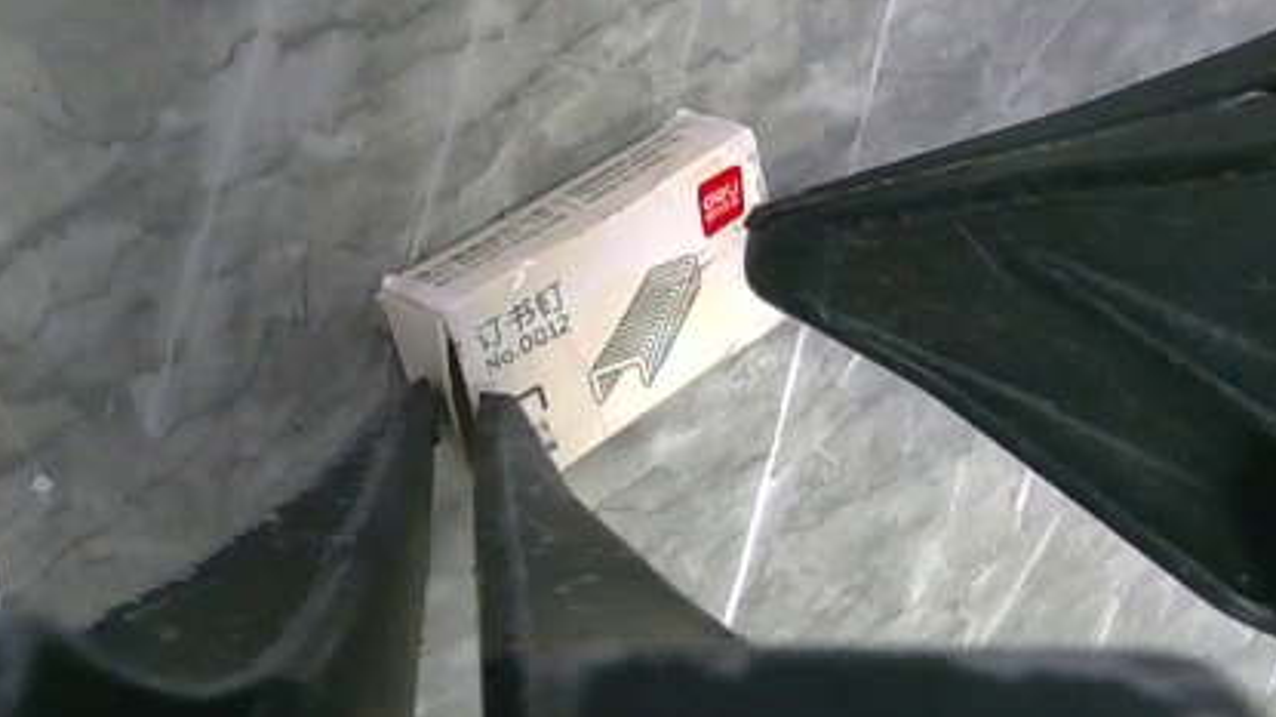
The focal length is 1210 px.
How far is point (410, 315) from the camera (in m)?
0.15
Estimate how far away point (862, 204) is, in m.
0.16
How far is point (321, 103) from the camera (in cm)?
14.7
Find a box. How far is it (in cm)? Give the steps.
Position in the image: (582, 309)
Opposite edges: (547, 194), (663, 401)
Apparent size = √((663 − 547)² + (401 − 194)²) = 237 px
Actual size ≈ 3.2 cm
Distance = focal length × actual size ÷ apparent size = 1210 × 3.2 ÷ 237 = 16.3 cm
